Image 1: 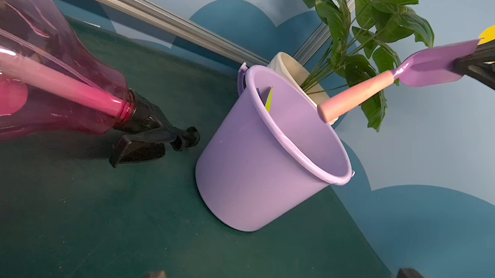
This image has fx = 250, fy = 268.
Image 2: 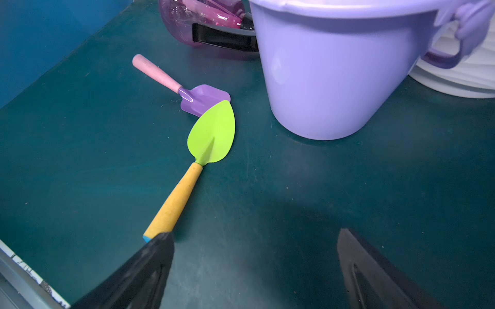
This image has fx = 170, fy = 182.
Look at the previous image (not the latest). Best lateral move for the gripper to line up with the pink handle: right.
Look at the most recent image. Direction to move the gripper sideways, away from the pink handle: right.
